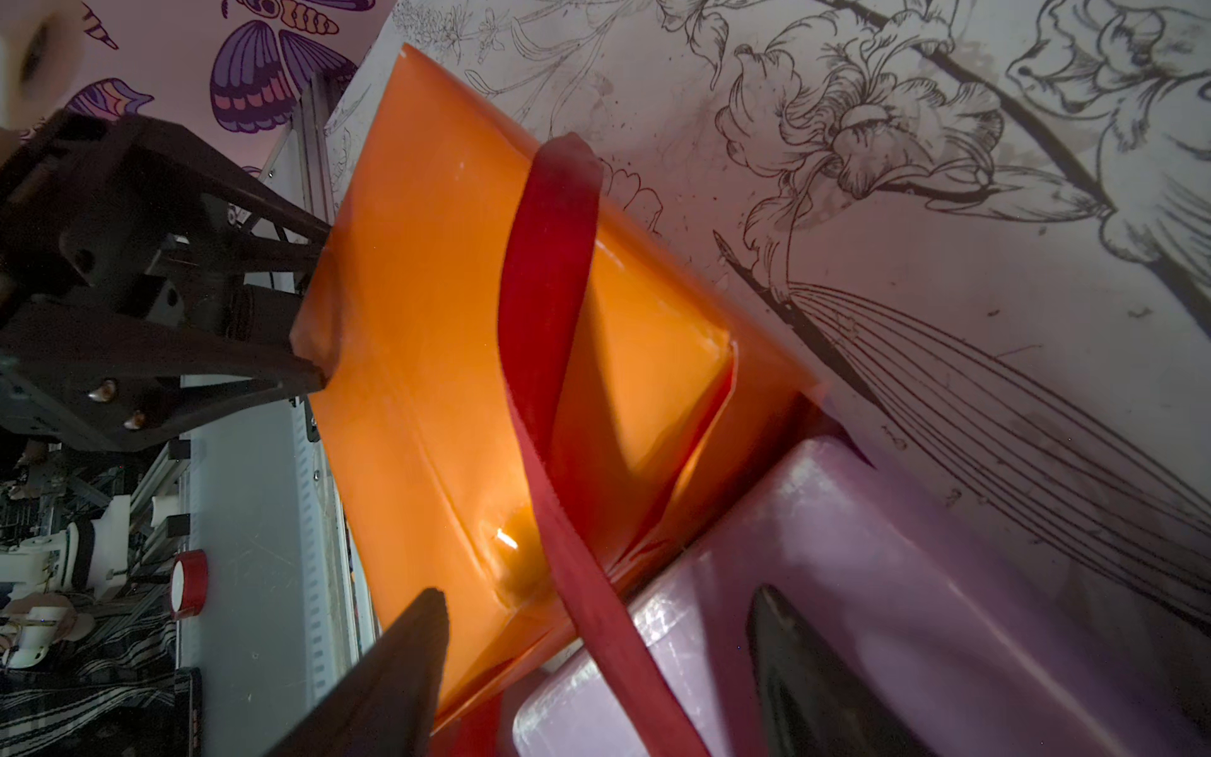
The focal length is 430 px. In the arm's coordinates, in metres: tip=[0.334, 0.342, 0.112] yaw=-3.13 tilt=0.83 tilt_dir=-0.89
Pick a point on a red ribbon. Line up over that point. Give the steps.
Red ribbon: pixel (544, 294)
Going straight down, the gripper lands at: (650, 583)
Offset right in the image ≈ -0.007 m
Offset up in the image ≈ 0.067 m
Image right, in the arm's axes = (cos(yaw), sin(yaw)) = (cos(-3.13), sin(-3.13)) = (-1.000, -0.012)
Image up, in the arm's axes = (-sin(yaw), cos(yaw)) = (0.012, -1.000)
Move = offset right * image right + offset up * image up = -0.007 * (-1.000, -0.012) + 0.067 * (0.012, -1.000) = (0.008, -0.067) m
Goal = tip + move = (0.334, 0.342) + (0.008, -0.067) = (0.342, 0.275) m
Length of the move = sqrt(0.008^2 + (-0.067)^2) = 0.067 m
Lined up already (within 0.02 m)? 0.067 >= 0.02, so no
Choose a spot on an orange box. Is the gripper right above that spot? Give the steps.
Orange box: pixel (425, 393)
Going straight down, the gripper lands at: (650, 583)
Offset right in the image ≈ -0.059 m
Offset up in the image ≈ 0.049 m
Image right, in the arm's axes = (cos(yaw), sin(yaw)) = (cos(-3.13), sin(-3.13)) = (-1.000, -0.012)
Image up, in the arm's axes = (-sin(yaw), cos(yaw)) = (0.012, -1.000)
Move = offset right * image right + offset up * image up = -0.059 * (-1.000, -0.012) + 0.049 * (0.012, -1.000) = (0.060, -0.048) m
Goal = tip + move = (0.334, 0.342) + (0.060, -0.048) = (0.394, 0.294) m
Length of the move = sqrt(0.060^2 + (-0.048)^2) = 0.077 m
Lined up (within 0.02 m)? 0.077 >= 0.02, so no
